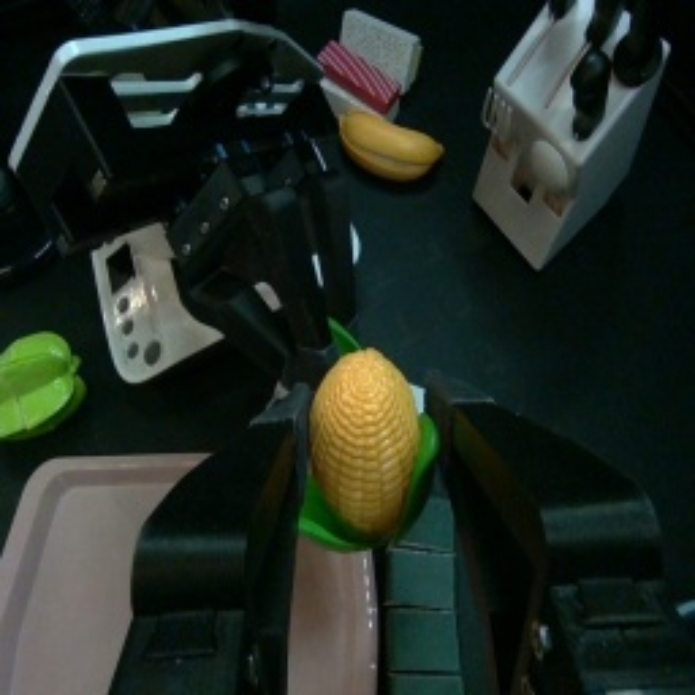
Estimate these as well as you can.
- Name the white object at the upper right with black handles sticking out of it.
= A knife block
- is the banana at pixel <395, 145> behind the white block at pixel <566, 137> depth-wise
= yes
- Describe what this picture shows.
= A black gripper holds a toy corn cob above a dark surface with a pink tray, a toy banana, a green toy fruit, a white knife block and a dish rack.
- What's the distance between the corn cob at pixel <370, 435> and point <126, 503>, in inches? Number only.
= 9.3
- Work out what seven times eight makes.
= Seven times eight makes fifty-six.
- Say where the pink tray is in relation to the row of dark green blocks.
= To the left of them
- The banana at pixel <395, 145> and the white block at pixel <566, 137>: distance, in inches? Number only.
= 5.9
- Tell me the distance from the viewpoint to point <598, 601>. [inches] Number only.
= 2.8
